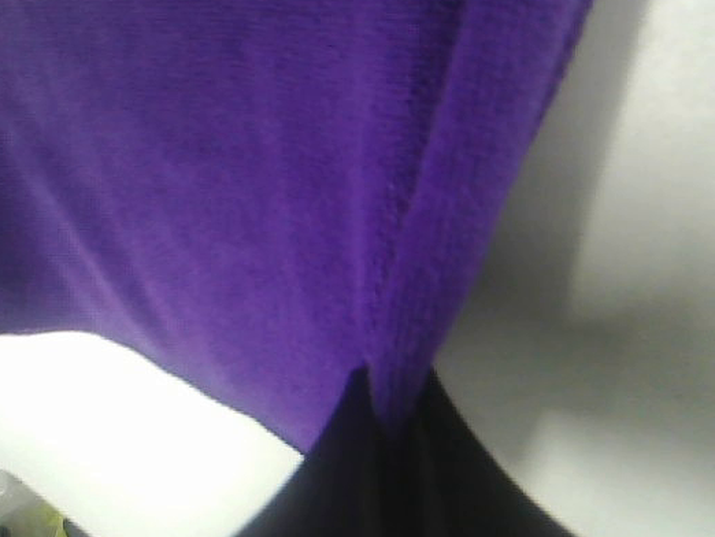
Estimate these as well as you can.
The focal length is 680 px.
Looking at this photo, what's the depth of the point at x=293, y=514, in m?
approximately 0.076m
Need the camera-distance difference: the point at x=436, y=369 minus the point at x=548, y=533. Give it in m.
approximately 0.038m
What's the camera depth reading for the point at x=567, y=178, in m?
approximately 0.084m
What is the depth value of the point at x=706, y=78, in m?
approximately 0.071m
